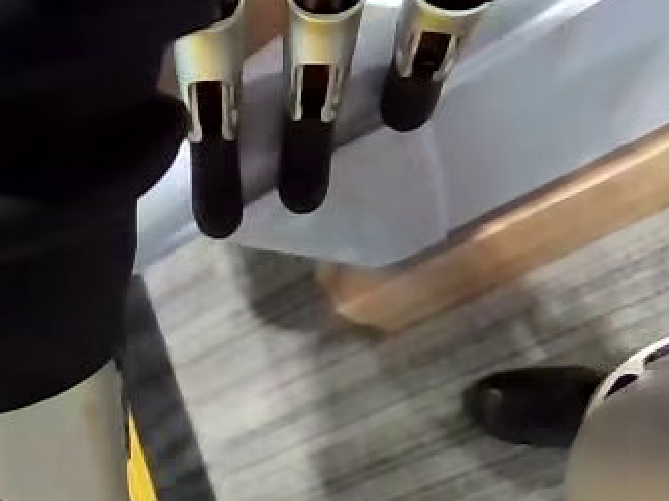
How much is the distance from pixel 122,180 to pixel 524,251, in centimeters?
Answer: 52.4 centimeters.
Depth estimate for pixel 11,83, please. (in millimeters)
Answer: 52 millimeters.
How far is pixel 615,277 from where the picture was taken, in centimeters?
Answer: 59.4 centimeters.
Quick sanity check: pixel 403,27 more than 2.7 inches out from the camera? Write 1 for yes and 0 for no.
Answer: 1
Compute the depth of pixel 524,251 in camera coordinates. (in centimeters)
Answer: 55.7 centimeters.
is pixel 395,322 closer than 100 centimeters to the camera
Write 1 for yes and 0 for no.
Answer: 1
